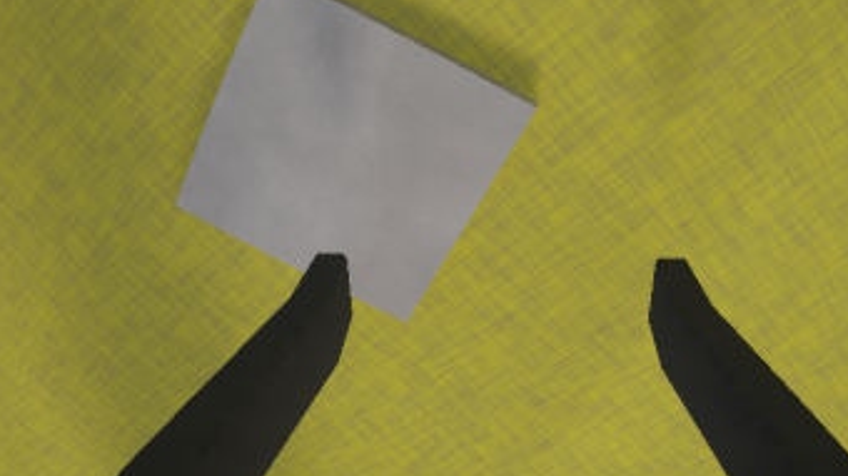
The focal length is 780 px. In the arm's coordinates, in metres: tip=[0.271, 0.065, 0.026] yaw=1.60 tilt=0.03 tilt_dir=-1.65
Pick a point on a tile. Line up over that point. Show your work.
Tile: at (350, 143)
Spot straight below the gripper: (504, 236)
Offset right in the picture ≈ -0.037 m
Offset up in the picture ≈ 0.027 m
Picture right, in the arm's axes = (cos(yaw), sin(yaw)) = (cos(1.60), sin(1.60)) = (-0.029, 1.000)
Picture up, in the arm's axes = (-sin(yaw), cos(yaw)) = (-1.000, -0.029)
Move = offset right × picture right + offset up × picture up = -0.037 × (-0.029, 1.000) + 0.027 × (-1.000, -0.029) = (-0.026, -0.038) m
New position = tip + move = (0.271, 0.065) + (-0.026, -0.038) = (0.245, 0.027) m
Distance to move = √((-0.026)² + (-0.038)²) = 0.046 m
Lined up before the move (within 0.02 m)? 0.046 ≥ 0.02, so no
